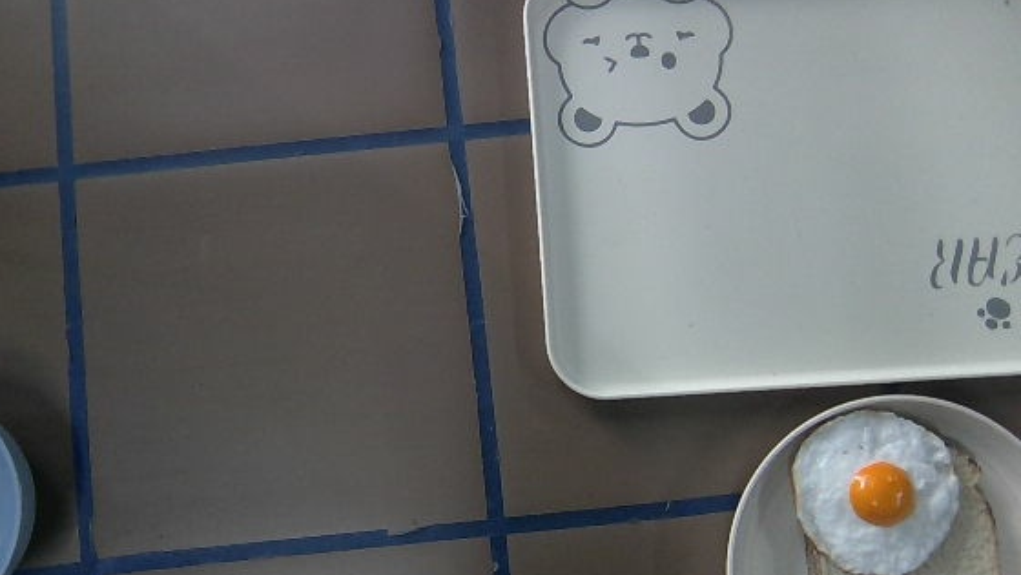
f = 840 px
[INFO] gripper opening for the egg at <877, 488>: 9 cm
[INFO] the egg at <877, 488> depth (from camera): 46 cm
